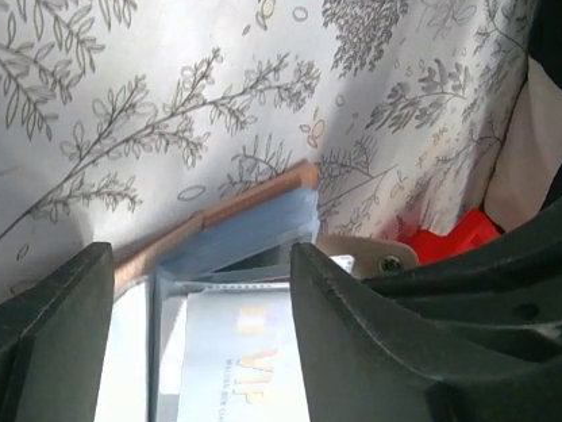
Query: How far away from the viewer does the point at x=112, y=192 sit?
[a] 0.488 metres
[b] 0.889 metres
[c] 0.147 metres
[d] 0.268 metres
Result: c
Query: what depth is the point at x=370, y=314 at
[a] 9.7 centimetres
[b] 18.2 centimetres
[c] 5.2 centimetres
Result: a
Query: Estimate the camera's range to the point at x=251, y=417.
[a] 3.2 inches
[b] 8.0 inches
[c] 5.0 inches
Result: b
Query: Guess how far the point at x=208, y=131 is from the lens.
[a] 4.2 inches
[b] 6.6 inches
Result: b
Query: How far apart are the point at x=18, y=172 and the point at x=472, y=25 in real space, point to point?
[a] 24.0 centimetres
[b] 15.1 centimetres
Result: a
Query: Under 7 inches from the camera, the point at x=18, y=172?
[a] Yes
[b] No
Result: a
